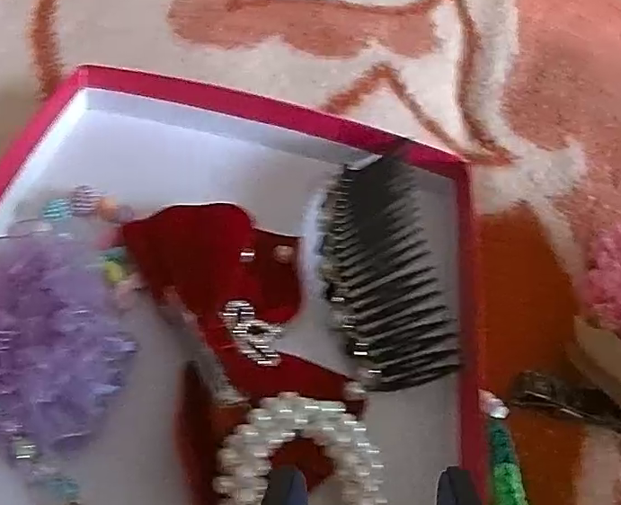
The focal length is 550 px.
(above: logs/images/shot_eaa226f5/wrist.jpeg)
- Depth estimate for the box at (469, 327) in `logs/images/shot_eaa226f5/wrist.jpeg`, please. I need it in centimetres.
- approximately 21.5 cm
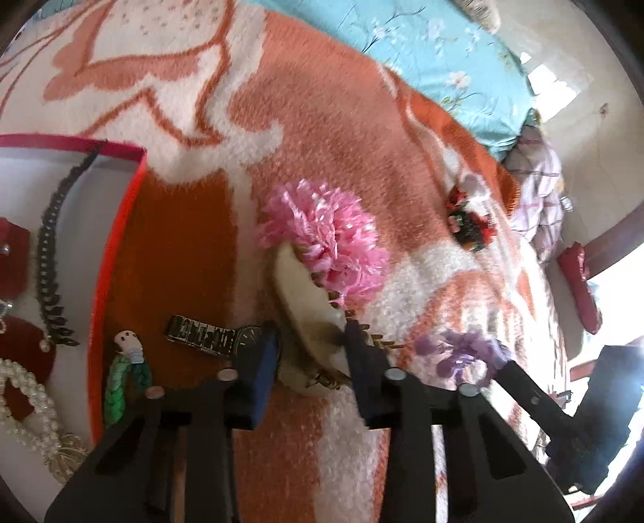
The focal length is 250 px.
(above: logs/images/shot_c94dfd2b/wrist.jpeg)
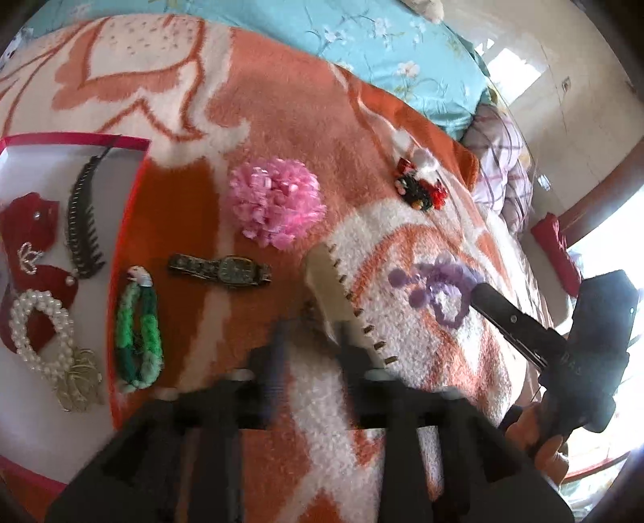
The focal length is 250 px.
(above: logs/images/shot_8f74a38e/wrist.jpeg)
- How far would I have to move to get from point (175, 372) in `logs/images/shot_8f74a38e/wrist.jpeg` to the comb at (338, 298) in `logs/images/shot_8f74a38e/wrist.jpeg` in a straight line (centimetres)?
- approximately 12.7 cm
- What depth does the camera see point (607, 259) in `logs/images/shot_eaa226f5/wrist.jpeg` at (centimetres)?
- approximately 25.7 cm
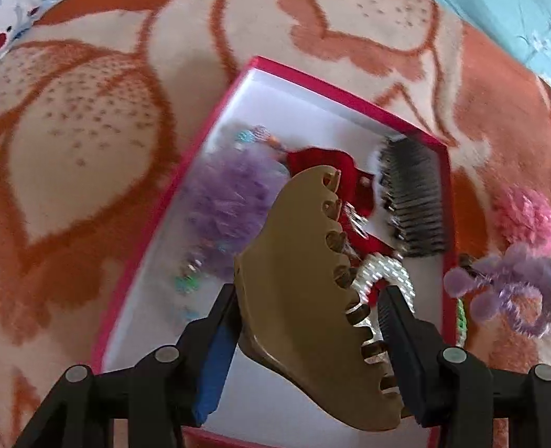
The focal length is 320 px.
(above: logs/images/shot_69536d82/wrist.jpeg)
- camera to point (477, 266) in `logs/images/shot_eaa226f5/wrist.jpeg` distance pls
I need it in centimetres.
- approximately 23.0 cm
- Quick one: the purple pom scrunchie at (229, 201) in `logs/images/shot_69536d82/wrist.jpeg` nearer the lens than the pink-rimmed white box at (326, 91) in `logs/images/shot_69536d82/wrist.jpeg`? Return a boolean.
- true
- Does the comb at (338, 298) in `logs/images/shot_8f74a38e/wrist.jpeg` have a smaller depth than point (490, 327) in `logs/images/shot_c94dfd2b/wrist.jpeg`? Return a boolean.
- true
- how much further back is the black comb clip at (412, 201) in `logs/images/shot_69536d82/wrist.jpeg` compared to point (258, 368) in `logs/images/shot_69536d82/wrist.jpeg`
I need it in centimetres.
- approximately 6.8 cm
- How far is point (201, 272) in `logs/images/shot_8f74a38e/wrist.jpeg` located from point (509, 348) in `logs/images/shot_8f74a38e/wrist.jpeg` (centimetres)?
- approximately 45.2 cm
